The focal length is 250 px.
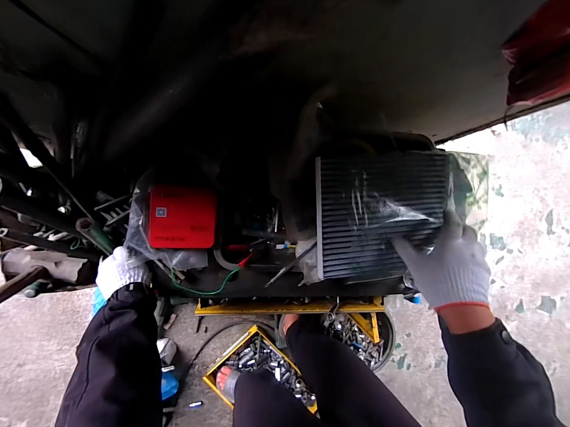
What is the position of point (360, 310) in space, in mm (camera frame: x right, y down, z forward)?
(215, 276, 702)

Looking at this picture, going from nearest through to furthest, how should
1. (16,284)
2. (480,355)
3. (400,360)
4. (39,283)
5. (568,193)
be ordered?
(480,355), (16,284), (39,283), (400,360), (568,193)

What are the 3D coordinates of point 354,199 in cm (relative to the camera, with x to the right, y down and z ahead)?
(10.8, -2.2, 38.1)

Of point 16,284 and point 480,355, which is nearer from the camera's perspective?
point 480,355

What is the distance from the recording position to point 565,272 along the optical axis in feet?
4.900

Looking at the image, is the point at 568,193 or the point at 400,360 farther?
the point at 568,193

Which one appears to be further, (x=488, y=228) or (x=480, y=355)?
(x=488, y=228)

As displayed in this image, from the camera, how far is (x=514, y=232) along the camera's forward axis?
4.775 feet

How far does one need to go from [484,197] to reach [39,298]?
60.00 inches

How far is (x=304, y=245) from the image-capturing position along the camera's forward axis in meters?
0.473

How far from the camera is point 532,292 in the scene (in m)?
1.453

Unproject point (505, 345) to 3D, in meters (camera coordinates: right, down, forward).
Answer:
(0.263, 0.157, 0.294)

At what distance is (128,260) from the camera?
1.431 ft

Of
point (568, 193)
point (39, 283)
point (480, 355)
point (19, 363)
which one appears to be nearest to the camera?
point (480, 355)

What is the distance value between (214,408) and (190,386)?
0.160 meters

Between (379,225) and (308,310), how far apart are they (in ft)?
1.239

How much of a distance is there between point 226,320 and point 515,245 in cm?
170.2

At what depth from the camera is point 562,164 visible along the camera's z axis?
5.221 ft

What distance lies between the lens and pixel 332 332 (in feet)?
3.545

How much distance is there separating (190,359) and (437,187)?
1.236 meters

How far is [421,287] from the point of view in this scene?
364mm

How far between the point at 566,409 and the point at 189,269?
7.739ft

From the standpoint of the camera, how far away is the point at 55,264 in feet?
2.081
